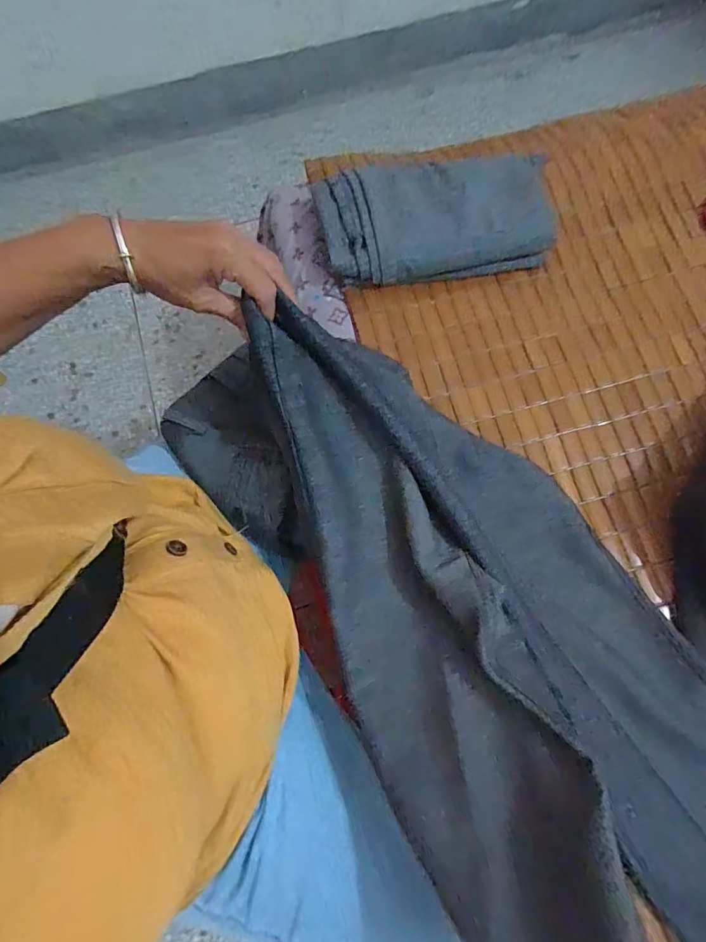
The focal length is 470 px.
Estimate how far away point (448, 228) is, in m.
0.549
